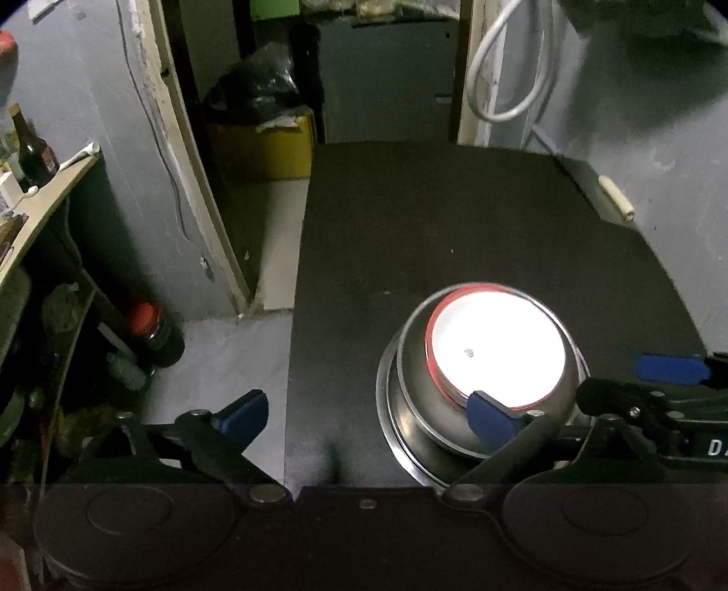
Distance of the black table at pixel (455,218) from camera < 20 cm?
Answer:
no
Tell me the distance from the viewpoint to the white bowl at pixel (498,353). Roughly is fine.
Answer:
approx. 19 cm
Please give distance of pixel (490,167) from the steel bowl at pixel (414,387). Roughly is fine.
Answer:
approx. 40 cm
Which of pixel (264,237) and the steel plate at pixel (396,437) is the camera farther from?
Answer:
pixel (264,237)
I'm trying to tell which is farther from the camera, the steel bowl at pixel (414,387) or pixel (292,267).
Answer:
pixel (292,267)
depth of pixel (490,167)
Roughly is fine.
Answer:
approx. 46 cm
